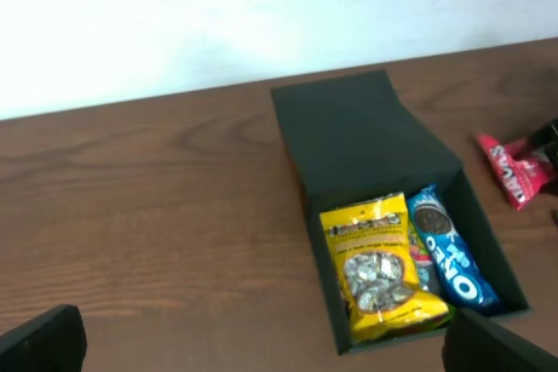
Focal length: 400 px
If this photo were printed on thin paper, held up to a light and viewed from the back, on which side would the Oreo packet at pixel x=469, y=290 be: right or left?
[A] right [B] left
B
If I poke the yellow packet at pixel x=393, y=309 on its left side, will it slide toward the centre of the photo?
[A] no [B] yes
A
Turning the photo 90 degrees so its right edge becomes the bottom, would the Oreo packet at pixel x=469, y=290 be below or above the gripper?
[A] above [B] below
B
